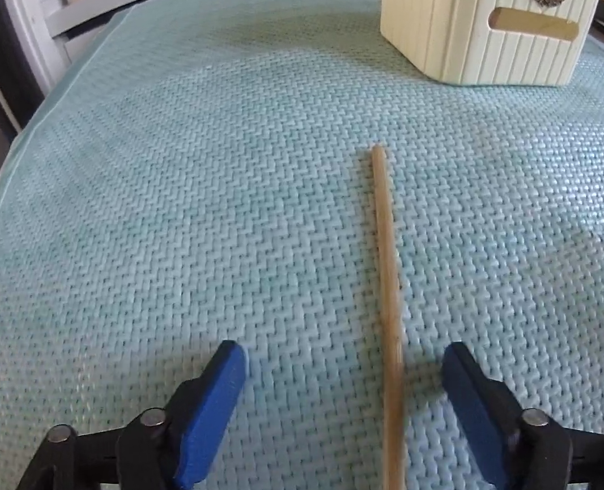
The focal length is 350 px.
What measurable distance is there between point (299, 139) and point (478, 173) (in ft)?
0.329

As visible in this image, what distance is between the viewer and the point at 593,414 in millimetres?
89

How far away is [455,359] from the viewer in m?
0.098

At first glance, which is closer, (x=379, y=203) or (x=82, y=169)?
(x=379, y=203)

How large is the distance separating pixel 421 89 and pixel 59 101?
0.355 m

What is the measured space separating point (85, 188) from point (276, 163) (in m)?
0.127

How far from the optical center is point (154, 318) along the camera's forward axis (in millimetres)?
138

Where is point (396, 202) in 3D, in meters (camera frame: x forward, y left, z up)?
(0.160, -0.044, 0.020)

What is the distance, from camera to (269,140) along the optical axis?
19.3 cm

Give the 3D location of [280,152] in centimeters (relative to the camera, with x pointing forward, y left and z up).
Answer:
(18.7, 1.2, 5.0)

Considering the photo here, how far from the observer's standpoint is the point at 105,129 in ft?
0.756

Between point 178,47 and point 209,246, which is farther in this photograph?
point 178,47

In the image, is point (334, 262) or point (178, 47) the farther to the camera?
point (178, 47)

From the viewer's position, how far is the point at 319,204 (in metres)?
0.163

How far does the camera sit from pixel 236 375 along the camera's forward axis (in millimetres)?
109

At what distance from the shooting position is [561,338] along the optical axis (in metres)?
0.110

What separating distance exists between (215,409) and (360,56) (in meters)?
0.265
